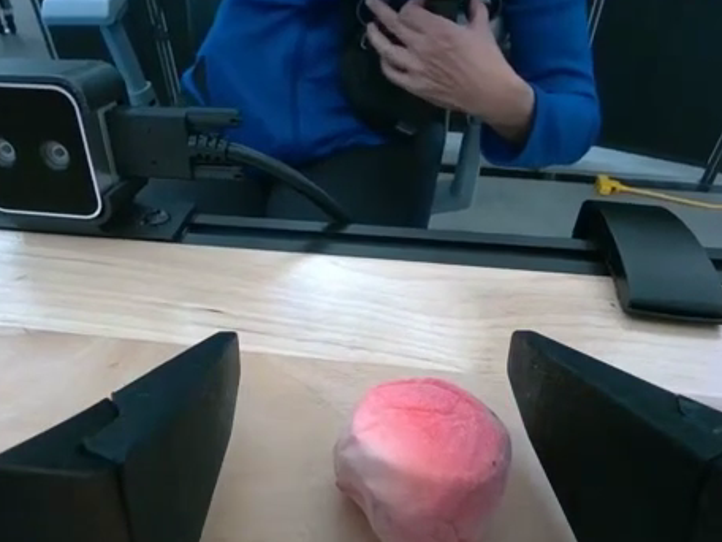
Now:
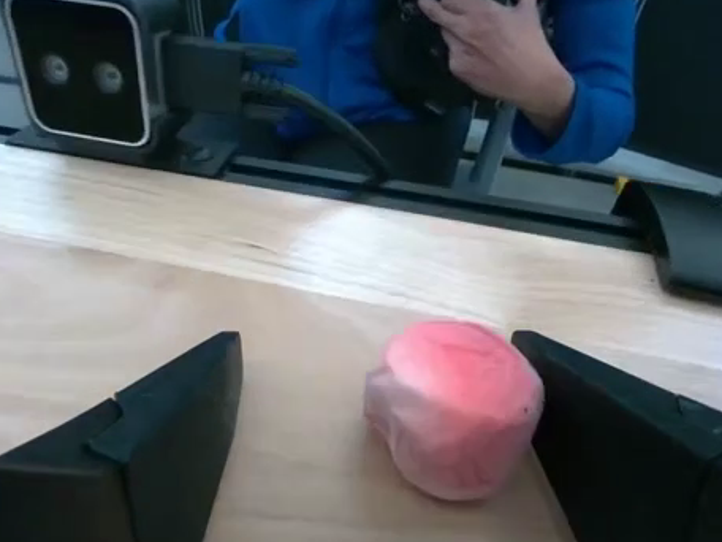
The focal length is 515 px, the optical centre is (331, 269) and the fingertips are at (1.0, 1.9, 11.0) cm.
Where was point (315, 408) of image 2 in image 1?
[288, 482]
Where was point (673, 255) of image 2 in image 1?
[630, 277]
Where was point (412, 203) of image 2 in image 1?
[372, 247]
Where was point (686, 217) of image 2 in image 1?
[640, 235]
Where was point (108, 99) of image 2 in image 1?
[58, 175]
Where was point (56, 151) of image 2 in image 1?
[12, 229]
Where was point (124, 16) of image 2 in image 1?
[63, 96]
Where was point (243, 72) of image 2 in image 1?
[189, 136]
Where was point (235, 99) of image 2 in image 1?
[183, 162]
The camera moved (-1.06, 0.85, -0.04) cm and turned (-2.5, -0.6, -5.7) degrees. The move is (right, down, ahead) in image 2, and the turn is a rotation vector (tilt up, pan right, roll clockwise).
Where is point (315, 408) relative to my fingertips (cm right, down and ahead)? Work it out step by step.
Same point in image 1: (288, 482)
Lens distortion: small
Corrected for the turn = (288, 482) rotated by (2.5, 0.6, 5.7) degrees = (275, 451)
Disparity in y = 451 - 408 = 43 px
Pixels from centre = 451 - 269 = 182 px
Depth = (focal length * move down - pixels from centre * move ahead) / disparity = (515 * 0.85 - 182 * (-0.04)) / 43 = (437.75 - (-7.28)) / 43 = 445.03 / 43 = 10.3 cm
Right of the camera = (x - centre x) * depth / focal length = (315 - 331) * 10.3 / 515 = -0.3 cm
Down from the camera = (y - centre y) * depth / focal length = (408 - 269) * 10.3 / 515 = 2.8 cm
From the fingertips = (right, down, depth) - fingertips = (-0.3, 2.8, 10.3) - (1.0, 1.9, 11.0) = (-1.3, 0.9, -0.7) cm
Between the fingers? yes
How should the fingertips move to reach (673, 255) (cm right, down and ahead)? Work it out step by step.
Same point in image 1: (630, 277)
Lens distortion: small
Corrected for the turn = (630, 277) rotated by (2.5, 0.6, 5.7) degrees = (636, 285)
Disparity in x = 636 - 673 = -37 px
Pixels from centre = 636 - 331 = 305 px
Depth = (focal length * move right - pixels from centre * move ahead) / disparity = (515 * (-1.06) - 305 * (-0.04)) / (-37) = (-545.9 - (-12.2)) / (-37) = -533.7 / (-37) = 14.4 cm
Right of the camera = (x - centre x) * depth / focal length = (673 - 331) * 14.4 / 515 = 9.6 cm
Down from the camera = (y - centre y) * depth / focal length = (255 - 269) * 14.4 / 515 = -0.4 cm
From the fingertips = (right, down, depth) - fingertips = (9.6, -0.4, 14.4) - (1.0, 1.9, 11.0) = (8.6, -2.3, 3.4) cm
Between the fingers? no
